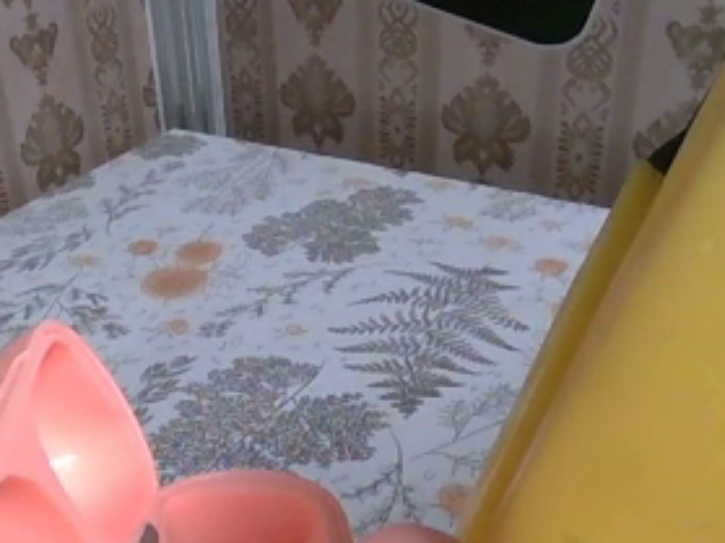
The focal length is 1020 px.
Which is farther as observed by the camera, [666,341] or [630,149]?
[630,149]

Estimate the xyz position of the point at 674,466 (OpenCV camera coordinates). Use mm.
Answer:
(17, 11, 58)

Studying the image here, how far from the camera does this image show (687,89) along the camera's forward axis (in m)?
0.685

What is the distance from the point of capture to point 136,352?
534 millimetres

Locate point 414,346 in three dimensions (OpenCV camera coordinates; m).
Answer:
(0.026, 0.040, 0.534)

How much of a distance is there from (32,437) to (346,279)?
523 millimetres

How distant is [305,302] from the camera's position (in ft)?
1.900

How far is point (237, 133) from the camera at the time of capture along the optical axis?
880 millimetres

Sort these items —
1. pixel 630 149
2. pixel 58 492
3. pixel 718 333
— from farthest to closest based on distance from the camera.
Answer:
pixel 630 149, pixel 58 492, pixel 718 333

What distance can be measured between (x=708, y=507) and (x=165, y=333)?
510mm

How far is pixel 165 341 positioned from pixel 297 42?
35.0 cm

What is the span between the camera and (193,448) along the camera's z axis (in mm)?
458

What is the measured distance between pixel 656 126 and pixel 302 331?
0.980ft

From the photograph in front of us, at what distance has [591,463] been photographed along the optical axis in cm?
6.0

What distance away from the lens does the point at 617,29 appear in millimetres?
690

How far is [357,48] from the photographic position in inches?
31.14

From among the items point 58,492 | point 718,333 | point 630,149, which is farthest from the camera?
point 630,149

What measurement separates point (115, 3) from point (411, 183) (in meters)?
0.275

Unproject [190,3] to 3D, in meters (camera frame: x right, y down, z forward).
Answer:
(-0.138, -0.211, 0.823)

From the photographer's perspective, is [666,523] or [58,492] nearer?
[666,523]

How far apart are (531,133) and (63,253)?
33.8 cm

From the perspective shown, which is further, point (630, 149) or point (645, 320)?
point (630, 149)

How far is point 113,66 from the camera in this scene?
0.800m
